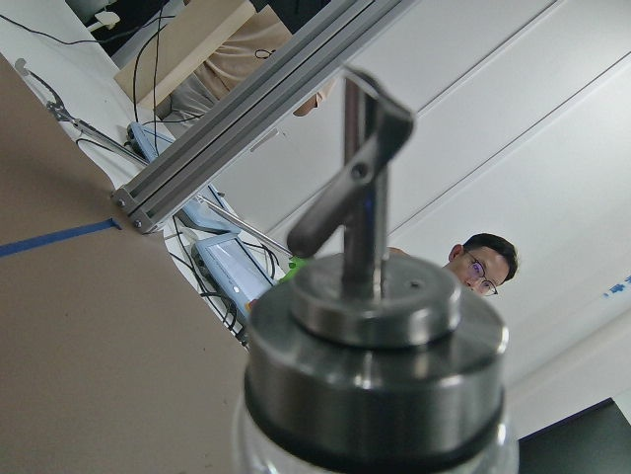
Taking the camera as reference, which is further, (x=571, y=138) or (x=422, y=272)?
(x=571, y=138)

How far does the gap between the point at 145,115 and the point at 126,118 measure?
0.119 meters

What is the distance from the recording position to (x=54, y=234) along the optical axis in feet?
1.470

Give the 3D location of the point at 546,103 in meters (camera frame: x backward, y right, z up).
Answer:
(-2.335, 1.179, 0.678)

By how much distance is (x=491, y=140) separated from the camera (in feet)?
7.840

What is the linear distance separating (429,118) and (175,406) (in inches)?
87.79

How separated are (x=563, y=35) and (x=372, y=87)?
2.612 m

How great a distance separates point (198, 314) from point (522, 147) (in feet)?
7.389

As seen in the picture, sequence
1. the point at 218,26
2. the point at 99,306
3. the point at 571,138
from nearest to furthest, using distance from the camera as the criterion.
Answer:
1. the point at 99,306
2. the point at 218,26
3. the point at 571,138

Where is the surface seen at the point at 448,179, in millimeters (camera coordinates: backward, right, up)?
(-2442, 703, 301)

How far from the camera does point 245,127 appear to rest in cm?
53.8

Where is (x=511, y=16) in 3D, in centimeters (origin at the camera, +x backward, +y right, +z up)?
(-227.5, 97.2, 109.5)

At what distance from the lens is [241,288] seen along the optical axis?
92.4 centimetres

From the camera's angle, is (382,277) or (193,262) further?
(193,262)

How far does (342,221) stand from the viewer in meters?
0.165

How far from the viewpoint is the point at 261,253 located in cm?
122.5

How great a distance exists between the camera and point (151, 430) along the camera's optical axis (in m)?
0.391

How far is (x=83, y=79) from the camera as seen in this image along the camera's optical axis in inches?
40.11

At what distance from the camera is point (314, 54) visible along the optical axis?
516mm

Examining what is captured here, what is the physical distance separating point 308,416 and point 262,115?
1.433 feet

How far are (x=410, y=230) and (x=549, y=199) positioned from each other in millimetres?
743

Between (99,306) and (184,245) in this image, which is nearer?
(99,306)

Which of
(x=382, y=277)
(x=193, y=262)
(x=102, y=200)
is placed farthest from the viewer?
(x=193, y=262)
